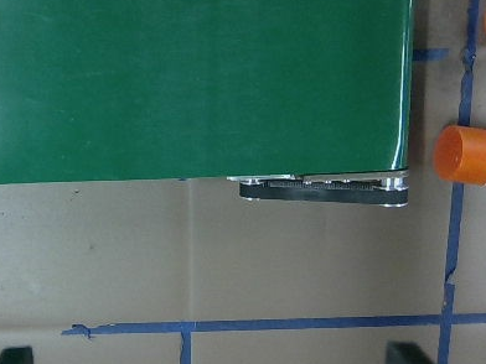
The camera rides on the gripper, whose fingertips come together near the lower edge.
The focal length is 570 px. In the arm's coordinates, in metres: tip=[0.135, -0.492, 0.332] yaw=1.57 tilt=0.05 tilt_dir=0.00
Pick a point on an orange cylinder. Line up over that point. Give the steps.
Orange cylinder: pixel (471, 155)
Going straight down, the gripper lands at: (181, 179)
Offset right in the image ≈ 0.231 m
Offset up in the image ≈ 0.009 m
Image right, in the arm's axes = (cos(yaw), sin(yaw)) = (cos(1.57), sin(1.57)) = (0.001, 1.000)
Image up, in the arm's axes = (-sin(yaw), cos(yaw)) = (-1.000, 0.001)
Move = offset right × image right + offset up × image up = 0.231 × (0.001, 1.000) + 0.009 × (-1.000, 0.001) = (-0.009, 0.231) m
Goal = tip + move = (0.135, -0.492) + (-0.009, 0.231) = (0.126, -0.261) m
Length of the move = √((-0.009)² + 0.231²) = 0.231 m
Lined up to begin with (within 0.02 m)? 0.231 ≥ 0.02, so no
